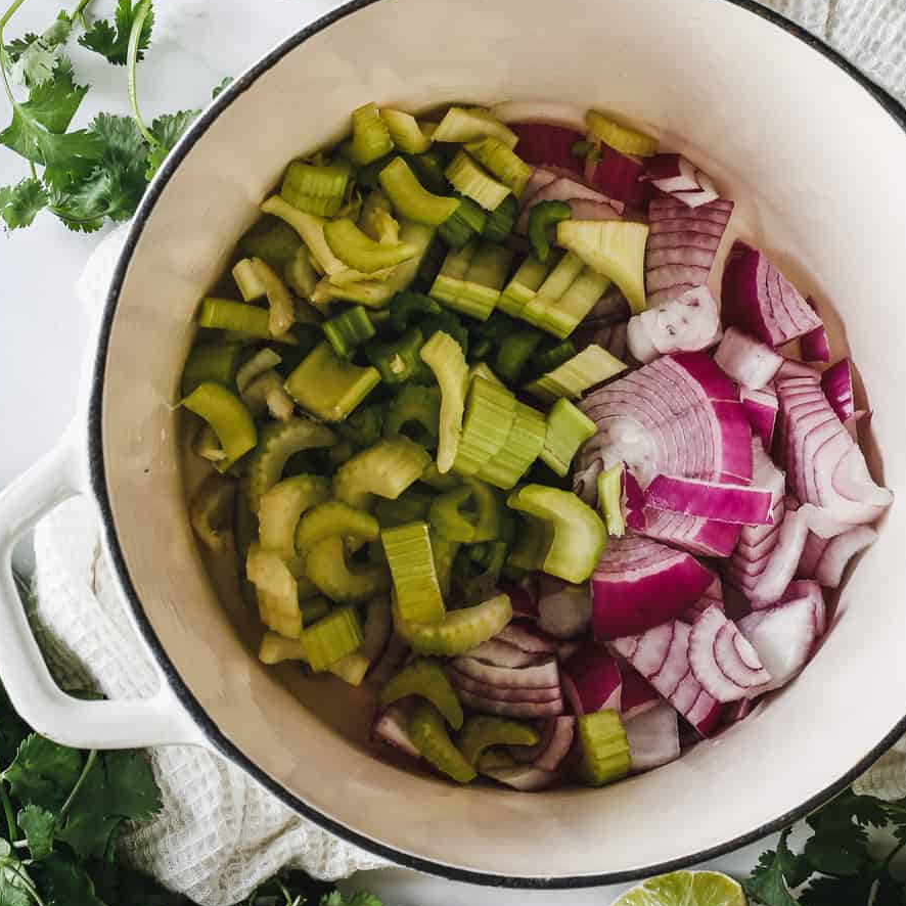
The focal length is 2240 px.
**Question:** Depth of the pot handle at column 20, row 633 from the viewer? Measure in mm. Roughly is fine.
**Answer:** 581

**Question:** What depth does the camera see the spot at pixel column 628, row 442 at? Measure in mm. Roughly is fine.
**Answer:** 675

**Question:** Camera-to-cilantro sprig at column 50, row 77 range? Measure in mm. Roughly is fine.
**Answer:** 699

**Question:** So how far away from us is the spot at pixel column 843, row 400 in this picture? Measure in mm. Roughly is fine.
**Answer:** 691

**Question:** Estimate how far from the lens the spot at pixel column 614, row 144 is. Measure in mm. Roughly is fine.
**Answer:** 693

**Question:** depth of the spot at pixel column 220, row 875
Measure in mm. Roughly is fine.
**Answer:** 697

